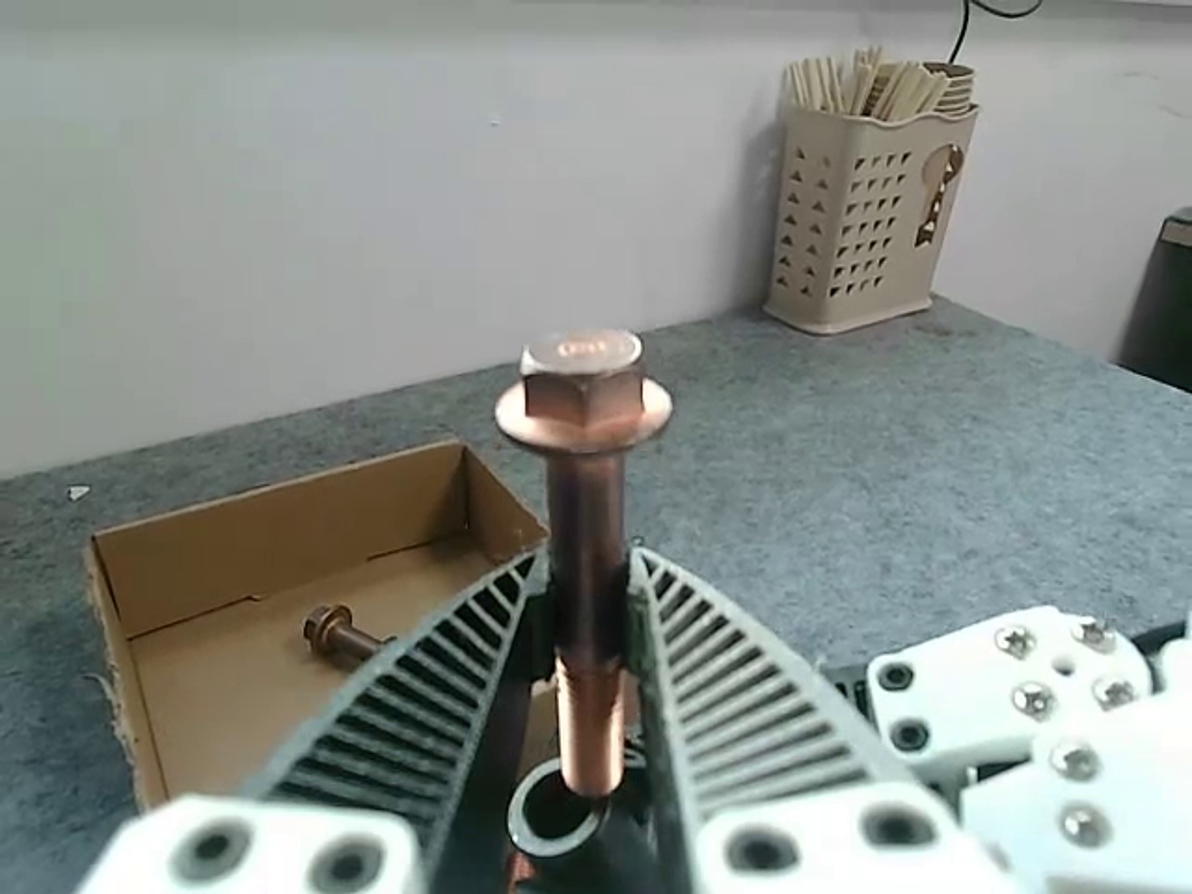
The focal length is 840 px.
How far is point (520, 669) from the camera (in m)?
0.114
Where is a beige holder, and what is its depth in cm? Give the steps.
Pixel: (866, 187)
Edges: (857, 327), (881, 122)
Apparent size = √((881 - 857)² + (327 - 122)²) = 206 px
True size ≈ 15.8 cm
Depth = focal length · true size / apparent size = 840 · 15.8 / 206 = 64.4 cm
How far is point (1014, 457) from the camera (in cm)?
51.2
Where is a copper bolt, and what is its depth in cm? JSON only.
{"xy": [582, 485], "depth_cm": 10.7}
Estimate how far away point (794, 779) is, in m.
0.082
